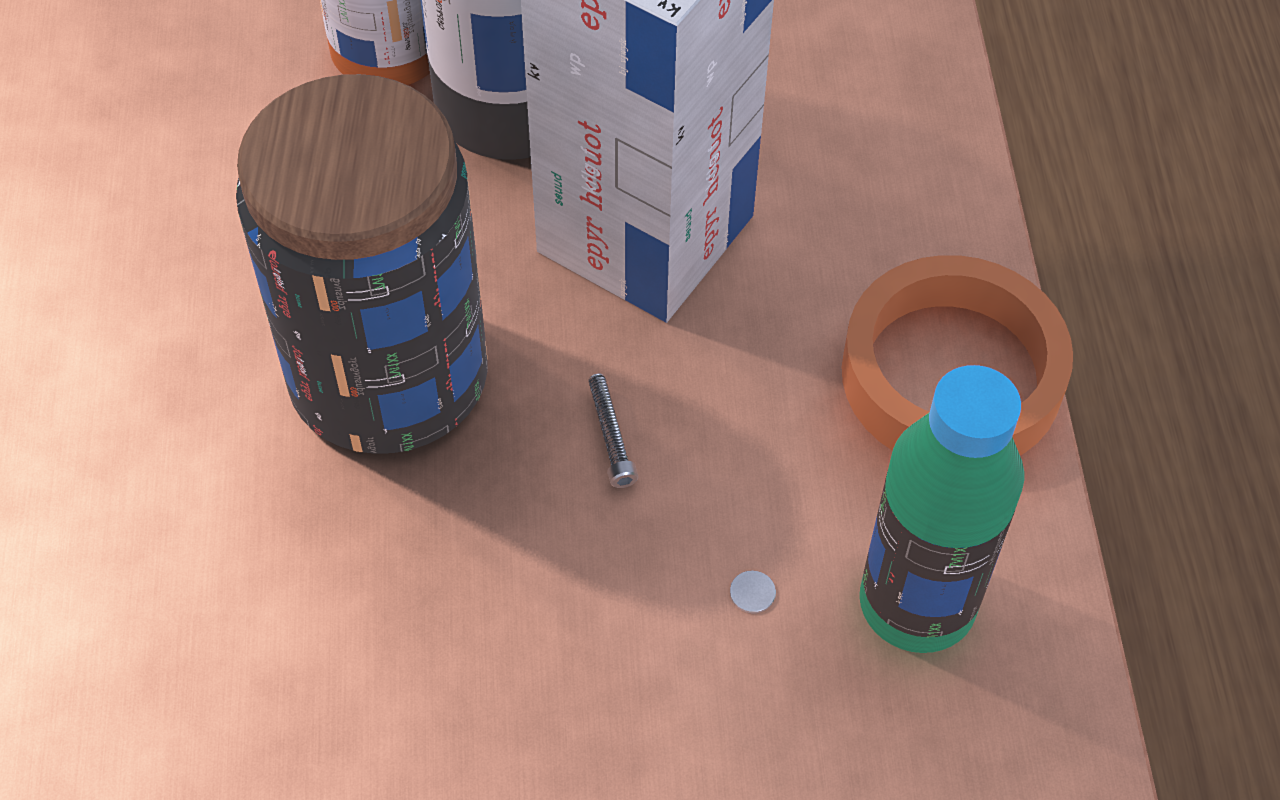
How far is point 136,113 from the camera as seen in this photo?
91.3 centimetres

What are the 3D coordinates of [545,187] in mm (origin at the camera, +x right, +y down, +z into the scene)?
(-42, -94, 822)

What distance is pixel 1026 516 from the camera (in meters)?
0.795

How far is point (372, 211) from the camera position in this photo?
68.7 centimetres

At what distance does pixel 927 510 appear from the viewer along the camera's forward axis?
0.671 metres

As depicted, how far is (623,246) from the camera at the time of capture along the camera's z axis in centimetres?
82.0

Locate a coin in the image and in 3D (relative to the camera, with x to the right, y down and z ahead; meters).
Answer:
(752, 591), at (0.047, 0.079, 0.773)

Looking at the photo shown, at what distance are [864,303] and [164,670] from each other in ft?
1.103

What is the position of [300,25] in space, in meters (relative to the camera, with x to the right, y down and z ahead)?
(-0.172, -0.190, 0.945)

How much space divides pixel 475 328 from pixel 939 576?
220 mm

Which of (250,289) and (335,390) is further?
(250,289)

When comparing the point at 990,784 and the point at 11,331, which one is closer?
the point at 990,784

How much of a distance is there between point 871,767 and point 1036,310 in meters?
0.221

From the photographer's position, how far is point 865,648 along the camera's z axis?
76.2 cm

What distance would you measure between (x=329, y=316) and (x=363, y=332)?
0.051 feet

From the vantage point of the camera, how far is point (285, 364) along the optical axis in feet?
2.552

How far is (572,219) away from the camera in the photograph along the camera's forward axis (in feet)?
2.719
